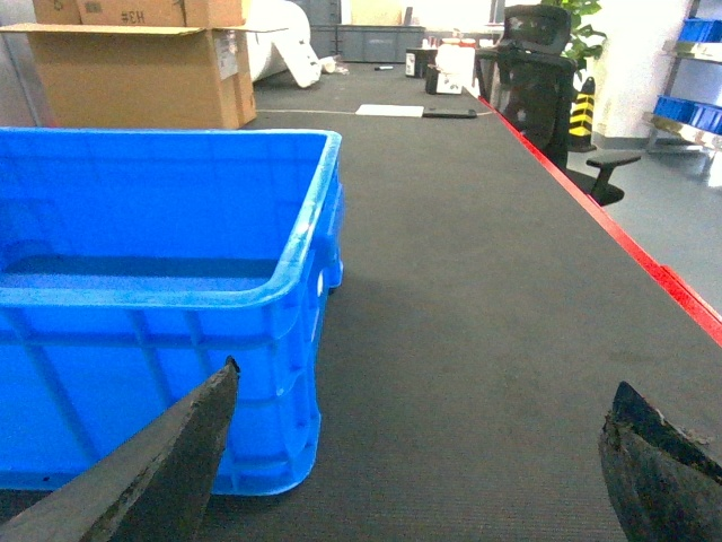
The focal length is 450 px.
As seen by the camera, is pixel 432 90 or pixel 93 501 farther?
pixel 432 90

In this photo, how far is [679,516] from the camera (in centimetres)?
7.3

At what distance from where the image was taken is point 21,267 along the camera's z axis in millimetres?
569

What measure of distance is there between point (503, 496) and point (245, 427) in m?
0.19

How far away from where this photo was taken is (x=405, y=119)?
4.611 ft

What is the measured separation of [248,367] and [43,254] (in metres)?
0.49

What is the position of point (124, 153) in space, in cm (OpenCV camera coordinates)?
(-28.1, -14.6, 51.6)

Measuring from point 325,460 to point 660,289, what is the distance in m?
0.48

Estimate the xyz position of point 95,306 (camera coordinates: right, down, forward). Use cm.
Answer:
(-13.8, 1.4, 22.5)

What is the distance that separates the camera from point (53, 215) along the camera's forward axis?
0.56 m

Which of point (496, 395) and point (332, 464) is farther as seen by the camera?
point (496, 395)

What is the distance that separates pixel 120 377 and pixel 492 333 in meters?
0.36

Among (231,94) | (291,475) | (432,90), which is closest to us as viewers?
(291,475)

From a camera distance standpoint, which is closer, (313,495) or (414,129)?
(313,495)

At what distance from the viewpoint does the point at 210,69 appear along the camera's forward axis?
1088mm

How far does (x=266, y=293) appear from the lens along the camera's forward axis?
234 millimetres

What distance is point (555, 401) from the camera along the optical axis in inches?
15.91

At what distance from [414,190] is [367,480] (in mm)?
641

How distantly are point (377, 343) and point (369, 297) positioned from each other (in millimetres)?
89

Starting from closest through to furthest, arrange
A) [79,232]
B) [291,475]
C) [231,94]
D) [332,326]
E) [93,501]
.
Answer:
[93,501]
[291,475]
[332,326]
[79,232]
[231,94]

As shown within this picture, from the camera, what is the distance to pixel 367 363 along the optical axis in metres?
0.44

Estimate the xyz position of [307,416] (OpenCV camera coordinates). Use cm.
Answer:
(-4.5, 10.0, 32.9)

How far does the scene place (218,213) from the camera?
0.55 meters
